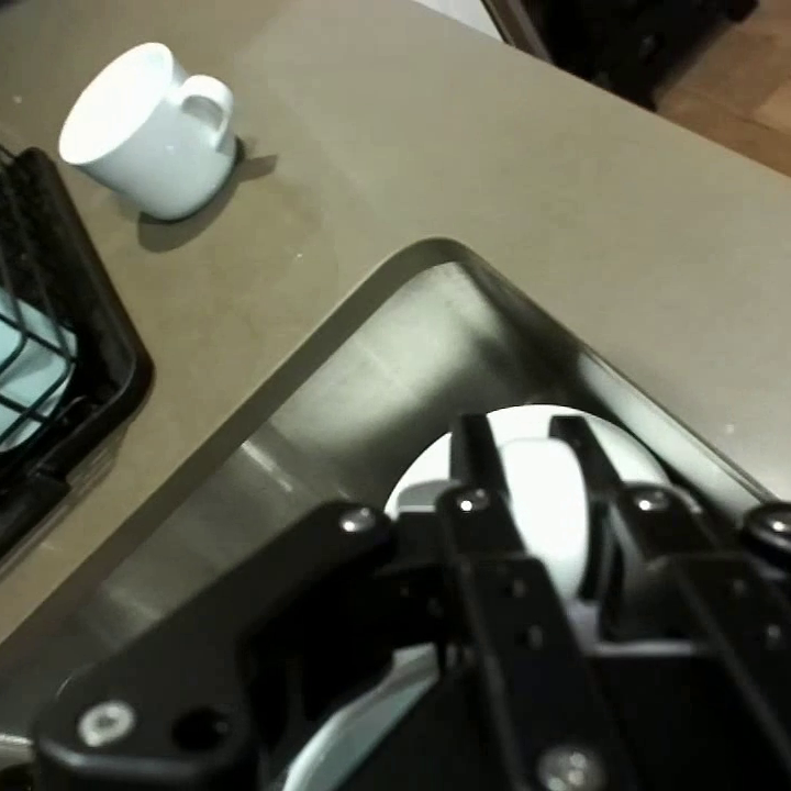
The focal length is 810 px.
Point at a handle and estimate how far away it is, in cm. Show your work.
Pixel: (204, 95)
Edge pixels: (189, 78), (228, 127)
Size in pixels = √((228 − 189)² + (127 − 78)²) = 63 px
Real size ≈ 3.4 cm
Depth = focal length × real size ÷ size in pixels = 810 × 3.4 ÷ 63 = 43.7 cm
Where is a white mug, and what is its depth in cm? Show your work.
Pixel: (146, 130)
Edge pixels: (88, 85), (226, 175)
Size in pixels = √((226 − 88)² + (175 − 85)²) = 165 px
Real size ≈ 9.6 cm
Depth = focal length × real size ÷ size in pixels = 810 × 9.6 ÷ 165 = 47.1 cm
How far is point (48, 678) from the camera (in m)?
0.442
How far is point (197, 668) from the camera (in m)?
0.091
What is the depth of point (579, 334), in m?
0.315
